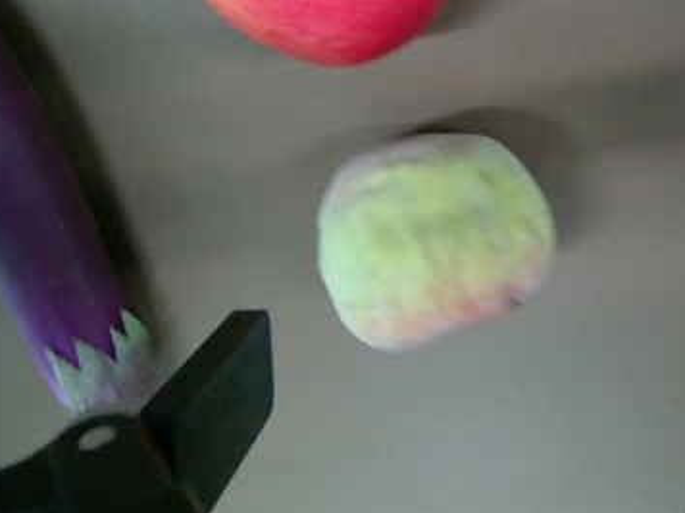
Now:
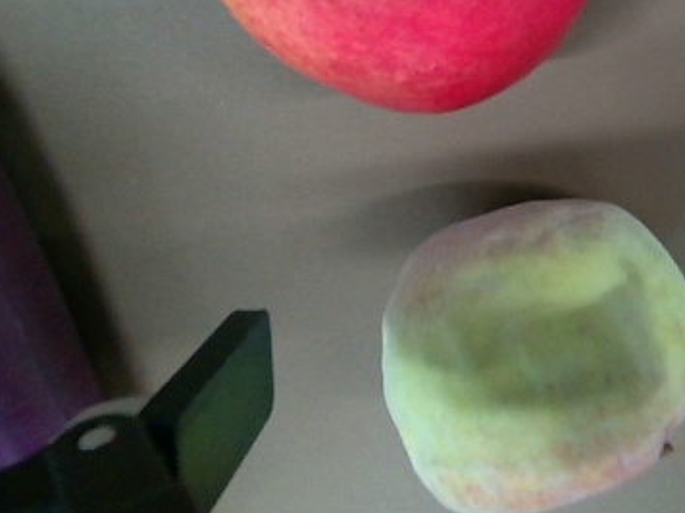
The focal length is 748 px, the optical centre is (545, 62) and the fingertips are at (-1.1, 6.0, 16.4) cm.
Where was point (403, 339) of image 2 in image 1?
[330, 224]
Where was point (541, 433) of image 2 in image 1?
[417, 281]
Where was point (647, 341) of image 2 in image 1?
[495, 225]
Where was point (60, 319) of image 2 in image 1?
[93, 233]
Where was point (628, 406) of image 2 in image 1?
[477, 266]
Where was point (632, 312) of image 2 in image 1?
[485, 205]
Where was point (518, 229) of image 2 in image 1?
[407, 151]
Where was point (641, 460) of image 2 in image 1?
[491, 304]
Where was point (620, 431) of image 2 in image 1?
[471, 281]
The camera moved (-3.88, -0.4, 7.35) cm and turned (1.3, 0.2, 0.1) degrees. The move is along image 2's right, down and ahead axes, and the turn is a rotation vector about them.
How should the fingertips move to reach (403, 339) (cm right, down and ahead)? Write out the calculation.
In image 1: (330, 224)
Lens distortion: small
Without the rotation = (330, 224) rotated by (-1.3, -0.2, -0.1) degrees = (326, 242)
Disparity in y = 242 − 339 = -97 px
Pixels from centre = 242 − 62 = 180 px
Depth = (focal length × move down − pixels from centre × move ahead) ÷ disparity = (748 × (-0.4) − 180 × 7.35) ÷ (-97) = (-299.2 − 1323) ÷ (-97) = -1622.2 ÷ (-97) = 16.7 cm
Right of the camera = (x − centre x) × depth ÷ focal length = (403 − 545) × 16.7 ÷ 748 = -3.2 cm
Down from the camera = (y − centre y) × depth ÷ focal length = (339 − 62) × 16.7 ÷ 748 = 6.2 cm
Offset = (right, down, depth) − fingertips = (-3.2, 6.2, 16.7) − (-1.1, 6.0, 16.4) = (-2.1, 0.2, 0.3) cm
Between the fingers? maybe
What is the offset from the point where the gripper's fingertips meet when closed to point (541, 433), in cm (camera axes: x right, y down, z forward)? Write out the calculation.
In image 1: (417, 281)
Lens distortion: small
Without the rotation = (417, 281) rotated by (-1.3, -0.2, -0.1) degrees = (414, 300)
Disparity in y = 300 − 433 = -133 px
Pixels from centre = 300 − 62 = 238 px
Depth = (focal length × move down − pixels from centre × move ahead) ÷ disparity = (748 × (-0.4) − 238 × 7.35) ÷ (-133) = (-299.2 − 1749.3) ÷ (-133) = -2048.5 ÷ (-133) = 15.4 cm
Right of the camera = (x − centre x) × depth ÷ focal length = (541 − 545) × 15.4 ÷ 748 = -0.1 cm
Down from the camera = (y − centre y) × depth ÷ focal length = (433 − 62) × 15.4 ÷ 748 = 7.6 cm
Offset = (right, down, depth) − fingertips = (-0.1, 7.6, 15.4) − (-1.1, 6.0, 16.4) = (1.0, 1.6, -1.0) cm
Between the fingers? maybe
